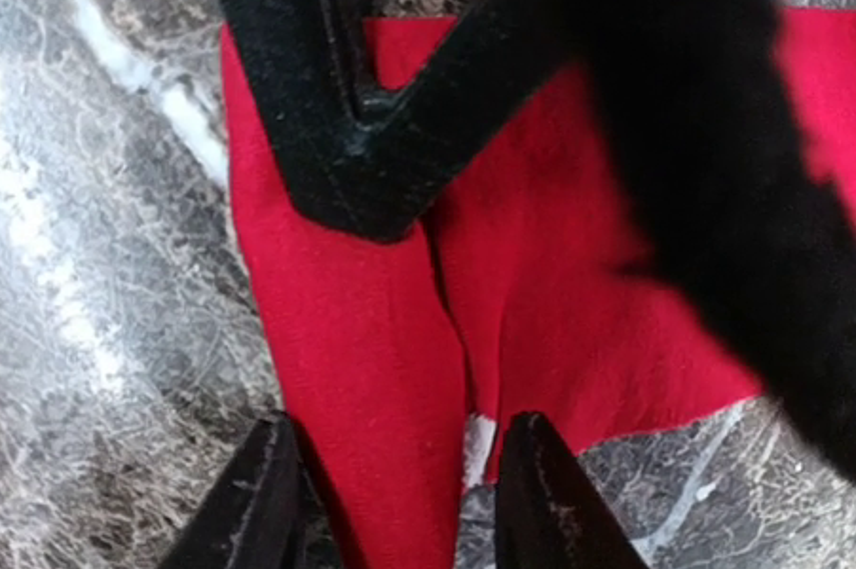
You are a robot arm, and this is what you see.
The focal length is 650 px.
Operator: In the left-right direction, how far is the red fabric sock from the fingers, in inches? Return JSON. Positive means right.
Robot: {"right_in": 0.8}
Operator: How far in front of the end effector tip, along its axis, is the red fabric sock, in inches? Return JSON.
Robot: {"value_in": 1.1}
